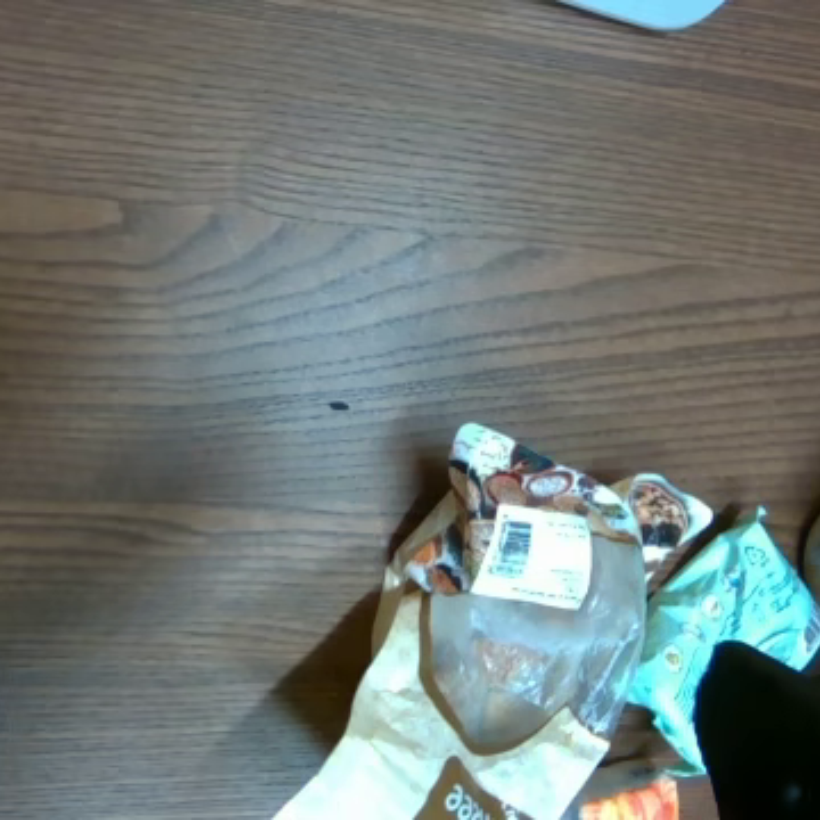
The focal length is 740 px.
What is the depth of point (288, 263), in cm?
31.6
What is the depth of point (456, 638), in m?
0.31
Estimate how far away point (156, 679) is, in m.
0.32
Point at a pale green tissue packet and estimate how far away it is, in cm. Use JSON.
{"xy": [734, 600], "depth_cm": 35.0}
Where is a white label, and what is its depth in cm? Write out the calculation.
Position in the image: (536, 559)
Edges: (528, 600), (543, 510)
Size in pixels = sqrt((543 - 528)^2 + (600 - 510)^2) = 91 px
Physical size: about 3.7 cm
Depth = focal length * physical size / size in pixels = 740 * 3.7 / 91 = 30.1 cm
